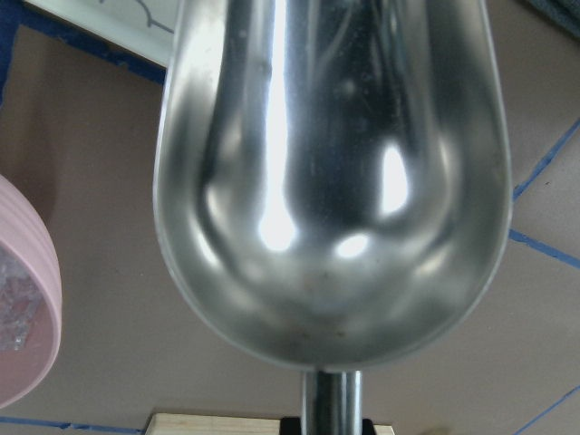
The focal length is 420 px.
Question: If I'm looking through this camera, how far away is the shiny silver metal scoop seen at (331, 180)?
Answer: Approx. 13.0 centimeters.

